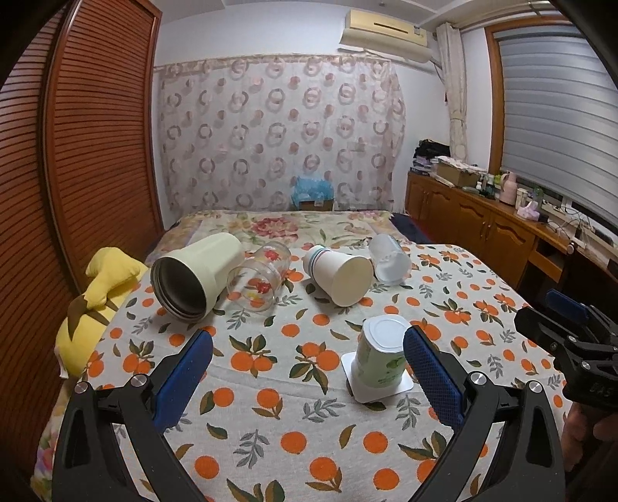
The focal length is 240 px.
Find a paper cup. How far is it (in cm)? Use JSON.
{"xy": [340, 274], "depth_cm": 28.7}
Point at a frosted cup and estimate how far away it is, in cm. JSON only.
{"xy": [390, 258], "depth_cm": 37.0}
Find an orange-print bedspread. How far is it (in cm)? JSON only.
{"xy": [309, 424], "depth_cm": 17.0}
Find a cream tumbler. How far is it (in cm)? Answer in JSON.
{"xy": [194, 276], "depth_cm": 23.7}
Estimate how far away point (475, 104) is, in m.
1.405
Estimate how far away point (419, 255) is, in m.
0.451
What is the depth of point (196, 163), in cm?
189.3
